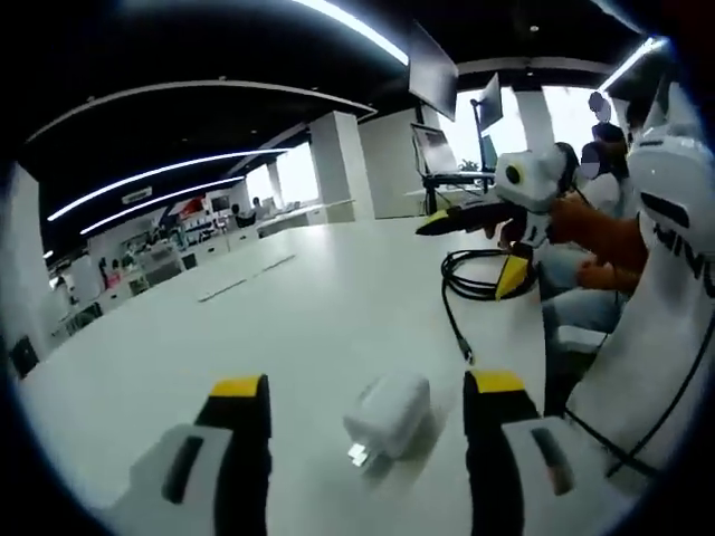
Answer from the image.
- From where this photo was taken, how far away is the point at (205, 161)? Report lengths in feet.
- 13.3 ft or so.
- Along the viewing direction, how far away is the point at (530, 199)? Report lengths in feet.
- 0.7 ft or so.
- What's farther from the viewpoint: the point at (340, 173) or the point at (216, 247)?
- I'd go with the point at (340, 173).
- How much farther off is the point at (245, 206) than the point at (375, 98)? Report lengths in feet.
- Approximately 6.3 ft.
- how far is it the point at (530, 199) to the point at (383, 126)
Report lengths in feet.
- It comes to 18.4 ft.
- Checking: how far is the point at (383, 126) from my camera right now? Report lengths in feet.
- 15.8 ft from the camera.
